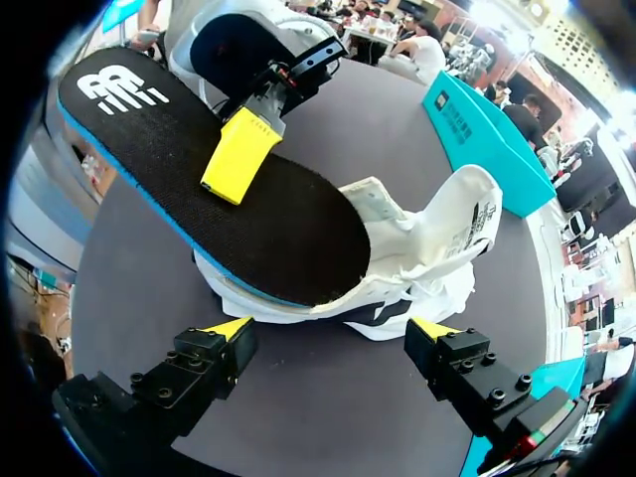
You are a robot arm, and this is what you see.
Prompt: In this picture, how far from the camera is point <484, 137>?
Response: 10.8 in

Prompt: At what distance from the camera does point <414, 411> appear?
Response: 7.1 in

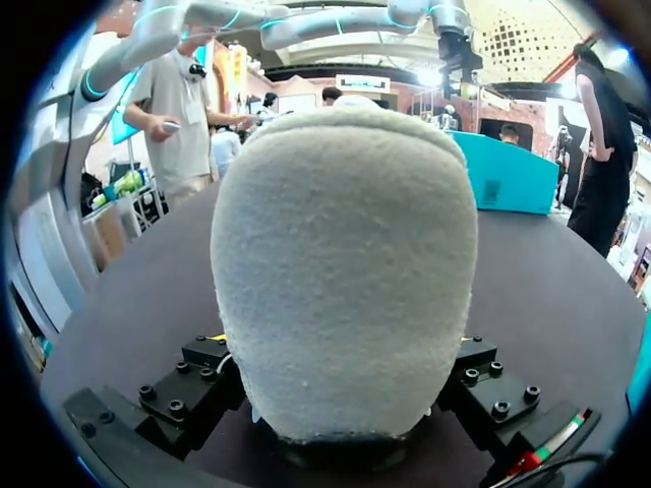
Prompt: In this picture, how far from the camera is point <247, 89>?
Response: 139.3 in

Prompt: At what distance from the camera does point <511, 219> appear?
Response: 12.2 in

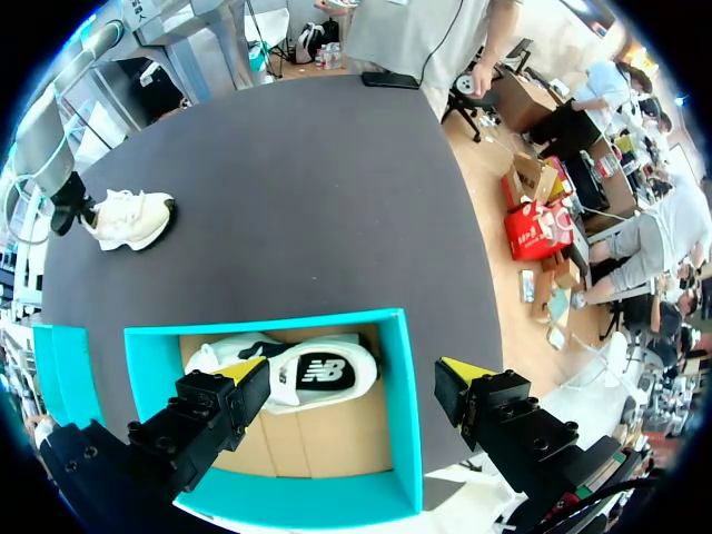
Prompt: In this picture, how far from the camera is point <371, 114>?
Response: 18.3 in

Prompt: At what distance from the camera does point <293, 105> appear?
Response: 18.0 in

